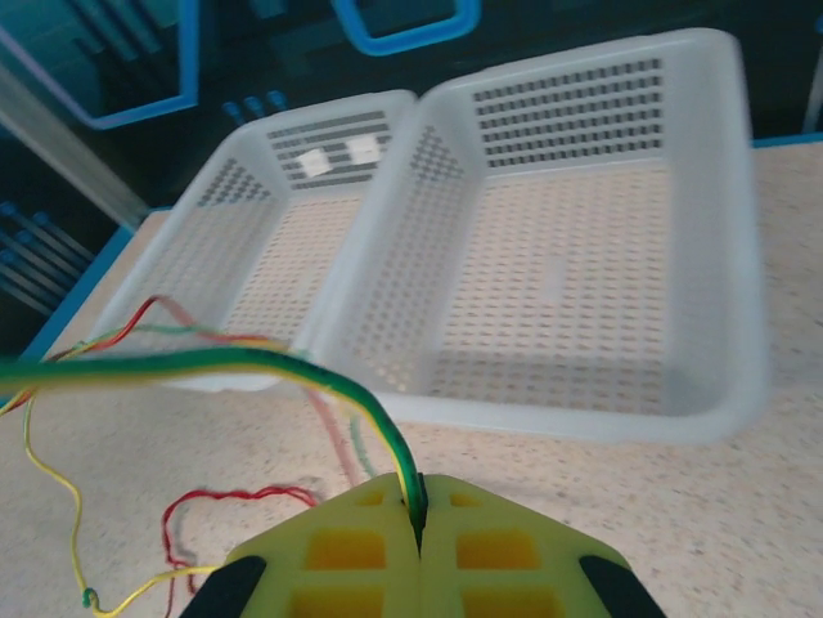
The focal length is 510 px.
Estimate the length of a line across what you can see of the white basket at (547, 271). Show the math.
True size ≈ 27.3 cm
Opposite edges: (339, 259), (756, 231)
Apparent size = √((756 - 339)² + (259 - 231)²) = 418 px
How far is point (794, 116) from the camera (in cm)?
43.1
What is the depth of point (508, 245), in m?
0.470
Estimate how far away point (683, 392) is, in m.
0.322
